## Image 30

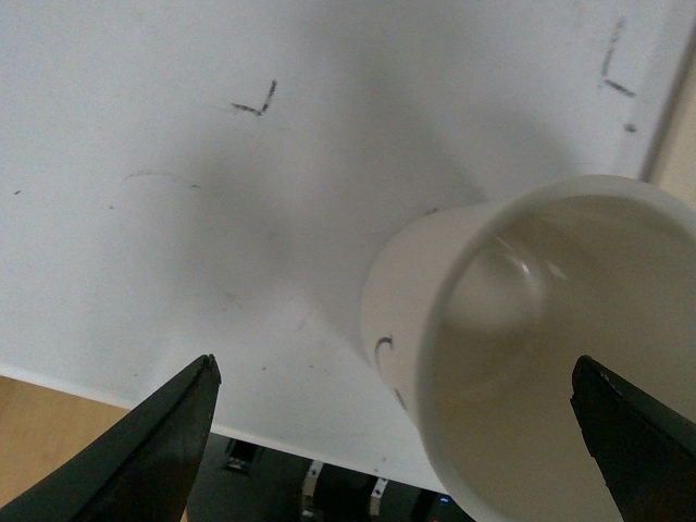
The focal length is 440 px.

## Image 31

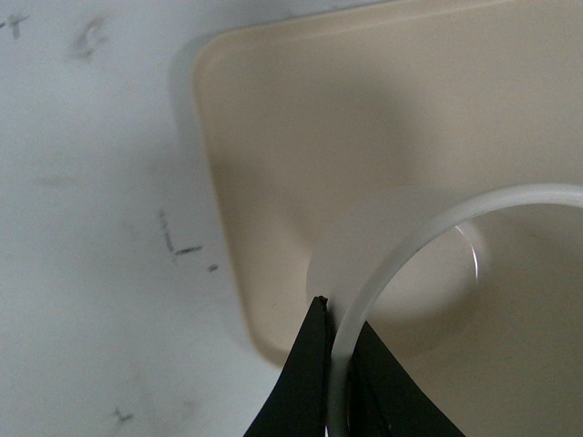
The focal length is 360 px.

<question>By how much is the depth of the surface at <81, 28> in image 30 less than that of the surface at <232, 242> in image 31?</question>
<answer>7.1 centimetres</answer>
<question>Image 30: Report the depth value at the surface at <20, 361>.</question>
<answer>16.2 centimetres</answer>
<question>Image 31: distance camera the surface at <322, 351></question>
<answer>7.6 centimetres</answer>
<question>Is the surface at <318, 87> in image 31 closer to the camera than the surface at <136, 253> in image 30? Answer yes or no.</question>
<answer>no</answer>
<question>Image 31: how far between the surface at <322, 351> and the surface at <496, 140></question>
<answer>23.0 centimetres</answer>
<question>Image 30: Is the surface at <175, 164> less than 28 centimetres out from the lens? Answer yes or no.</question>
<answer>yes</answer>
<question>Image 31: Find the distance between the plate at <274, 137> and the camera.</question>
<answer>23.7 centimetres</answer>
